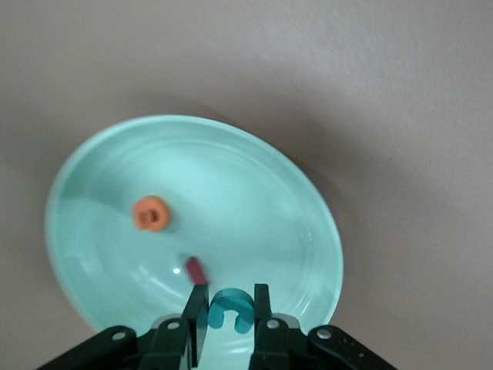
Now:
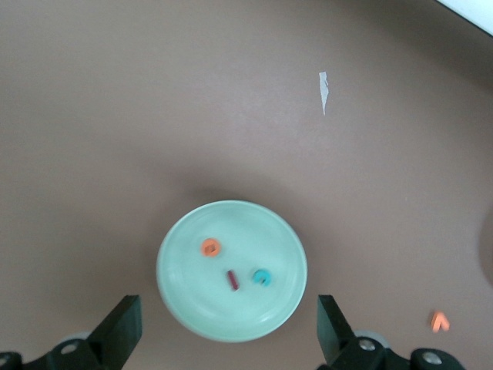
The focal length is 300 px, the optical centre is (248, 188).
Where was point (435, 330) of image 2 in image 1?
out of view
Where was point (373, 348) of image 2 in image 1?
on the gripper
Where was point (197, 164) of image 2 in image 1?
[110, 34]
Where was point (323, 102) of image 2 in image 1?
out of view
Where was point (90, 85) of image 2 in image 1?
out of view
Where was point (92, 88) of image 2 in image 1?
out of view
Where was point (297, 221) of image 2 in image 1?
[331, 166]
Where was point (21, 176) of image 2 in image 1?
out of view
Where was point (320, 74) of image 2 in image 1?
out of view
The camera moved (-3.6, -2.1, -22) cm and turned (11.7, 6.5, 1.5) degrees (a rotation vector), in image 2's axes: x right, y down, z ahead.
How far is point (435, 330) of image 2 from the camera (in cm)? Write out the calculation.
In image 1: out of view, so can't triangulate
Depth by eye ≈ 42.0 cm
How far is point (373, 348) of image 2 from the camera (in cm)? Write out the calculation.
In image 1: it moves with the camera, so can't triangulate
Depth by eye ≈ 10.1 cm
